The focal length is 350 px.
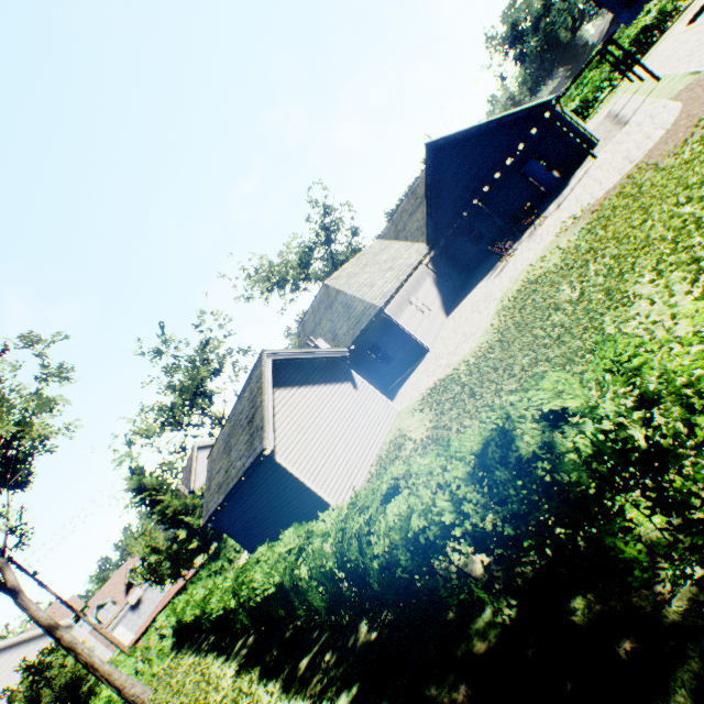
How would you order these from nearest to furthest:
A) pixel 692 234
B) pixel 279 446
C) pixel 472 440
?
pixel 472 440
pixel 692 234
pixel 279 446

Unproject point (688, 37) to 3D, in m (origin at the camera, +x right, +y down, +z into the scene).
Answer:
(17.33, -16.20, 18.16)

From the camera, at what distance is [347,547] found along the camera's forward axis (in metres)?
4.80

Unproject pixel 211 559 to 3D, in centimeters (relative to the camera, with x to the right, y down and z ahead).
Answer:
(-1021, 1509, 2562)

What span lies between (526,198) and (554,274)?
14057 mm

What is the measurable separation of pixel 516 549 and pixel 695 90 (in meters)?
16.2

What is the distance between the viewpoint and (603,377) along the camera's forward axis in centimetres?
295

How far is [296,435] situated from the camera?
1220 cm

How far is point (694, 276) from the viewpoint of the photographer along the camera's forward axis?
207 inches

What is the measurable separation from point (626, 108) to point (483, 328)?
17.0 m

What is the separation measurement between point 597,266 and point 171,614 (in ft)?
84.1

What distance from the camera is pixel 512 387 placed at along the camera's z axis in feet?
25.5

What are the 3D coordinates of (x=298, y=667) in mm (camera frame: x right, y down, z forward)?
(-1056, 6239, 6969)

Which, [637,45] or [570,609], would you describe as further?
[637,45]

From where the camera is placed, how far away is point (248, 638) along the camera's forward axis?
10.8 meters

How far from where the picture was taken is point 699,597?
275cm

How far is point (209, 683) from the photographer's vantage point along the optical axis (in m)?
10.4

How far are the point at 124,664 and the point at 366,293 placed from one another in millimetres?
25647

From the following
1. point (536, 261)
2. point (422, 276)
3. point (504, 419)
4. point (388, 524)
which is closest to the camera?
point (504, 419)

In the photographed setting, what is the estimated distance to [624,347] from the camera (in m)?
2.74

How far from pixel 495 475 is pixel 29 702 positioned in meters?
42.3

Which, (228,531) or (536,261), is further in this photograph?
(228,531)

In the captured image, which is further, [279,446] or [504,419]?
[279,446]
